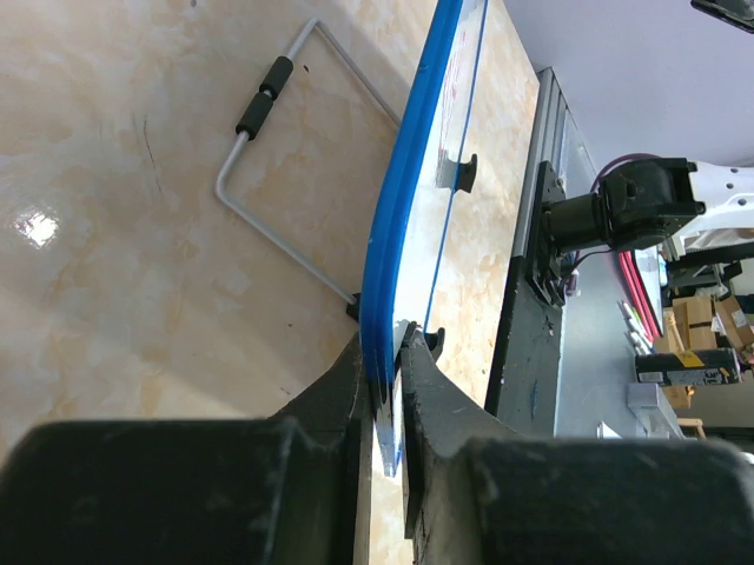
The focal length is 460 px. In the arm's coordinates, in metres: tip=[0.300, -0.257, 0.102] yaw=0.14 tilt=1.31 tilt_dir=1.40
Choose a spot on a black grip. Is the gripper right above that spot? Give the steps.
Black grip: at (276, 79)
Where the gripper would land: (235, 364)
Gap right in the image ≈ 0.003 m
Gap up in the image ≈ 0.154 m
Image right, in the arm's axes = (cos(yaw), sin(yaw)) = (cos(0.14), sin(0.14)) = (0.990, 0.140)
Image up, in the arm's axes = (-sin(yaw), cos(yaw)) = (-0.140, 0.990)
Move = gap right × image right + gap up × image up = 0.003 × (0.990, 0.140) + 0.154 × (-0.140, 0.990) = (-0.019, 0.153) m
New position = tip + move = (0.300, -0.257) + (-0.019, 0.153) = (0.281, -0.104) m
Length of the move = √((-0.019)² + 0.153²) = 0.154 m
Lined up (within 0.02 m)? 0.154 ≥ 0.02, so no
